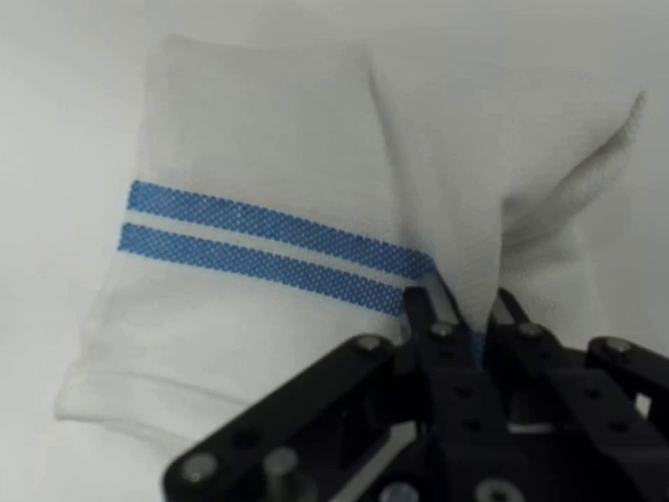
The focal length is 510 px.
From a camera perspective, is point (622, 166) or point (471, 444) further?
point (622, 166)

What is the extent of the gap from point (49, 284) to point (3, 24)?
110mm

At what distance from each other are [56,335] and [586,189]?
0.219m

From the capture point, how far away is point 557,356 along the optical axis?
11.8cm

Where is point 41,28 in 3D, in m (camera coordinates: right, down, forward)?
(-0.119, -0.091, 0.216)

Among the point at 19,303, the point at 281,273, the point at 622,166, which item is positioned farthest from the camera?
the point at 19,303

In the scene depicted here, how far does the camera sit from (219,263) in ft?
0.649

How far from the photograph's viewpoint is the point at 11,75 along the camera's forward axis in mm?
221

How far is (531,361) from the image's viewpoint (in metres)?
0.116

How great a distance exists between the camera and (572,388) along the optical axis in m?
0.098

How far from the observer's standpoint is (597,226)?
0.558 feet

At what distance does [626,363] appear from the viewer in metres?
0.113

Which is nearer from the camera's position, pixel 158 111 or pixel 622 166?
pixel 622 166

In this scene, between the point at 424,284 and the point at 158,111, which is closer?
the point at 424,284

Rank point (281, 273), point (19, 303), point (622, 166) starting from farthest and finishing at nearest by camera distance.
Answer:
point (19, 303)
point (281, 273)
point (622, 166)

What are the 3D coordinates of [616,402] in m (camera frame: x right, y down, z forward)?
(0.053, 0.029, 0.094)

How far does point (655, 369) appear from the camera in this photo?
111 mm

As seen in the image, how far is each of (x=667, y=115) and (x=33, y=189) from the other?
0.244 m

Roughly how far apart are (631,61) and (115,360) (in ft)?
0.705

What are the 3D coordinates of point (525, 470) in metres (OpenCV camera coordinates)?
(0.029, 0.033, 0.075)

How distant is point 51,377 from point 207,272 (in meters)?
0.093

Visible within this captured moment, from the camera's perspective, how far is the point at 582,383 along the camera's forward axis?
0.100 m

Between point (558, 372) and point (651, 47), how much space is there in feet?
0.402
